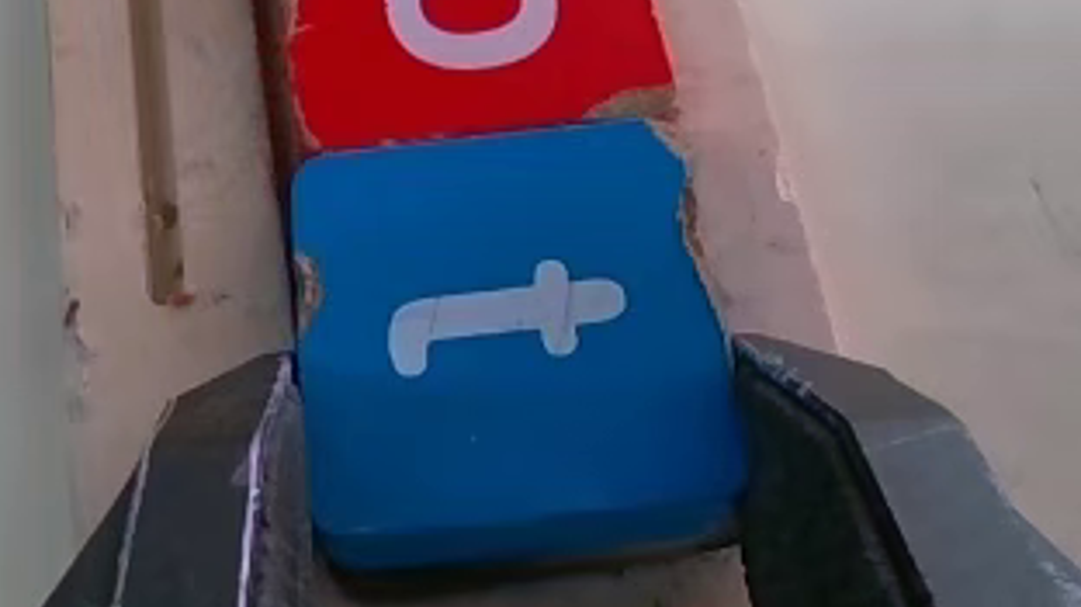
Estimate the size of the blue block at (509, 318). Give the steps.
Real span ≈ 3.2 cm
Endpoints: (490, 139), (536, 560)
Apparent span = √((536 − 490)² + (560 − 139)²) = 424 px
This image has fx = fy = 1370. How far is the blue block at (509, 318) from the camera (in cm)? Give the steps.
Distance = focal length × real span / apparent span = 1370 × 3.2 / 424 = 10.3 cm
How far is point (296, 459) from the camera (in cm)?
9.1
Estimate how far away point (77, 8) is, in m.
0.123
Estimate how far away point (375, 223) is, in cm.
10.3
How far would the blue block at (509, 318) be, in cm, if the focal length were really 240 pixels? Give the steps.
Distance = focal length × real span / apparent span = 240 × 3.2 / 424 = 1.8 cm
